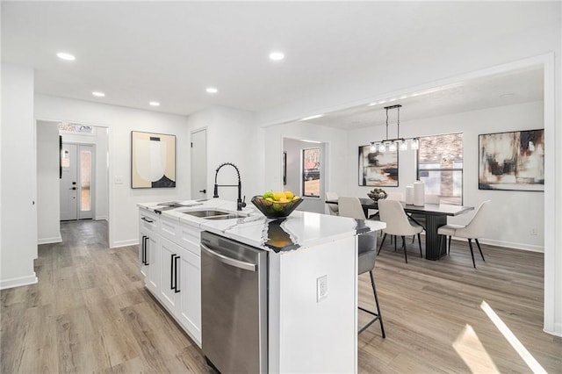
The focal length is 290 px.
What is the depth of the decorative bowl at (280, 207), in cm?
198.3
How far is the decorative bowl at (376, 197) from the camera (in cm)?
486.3
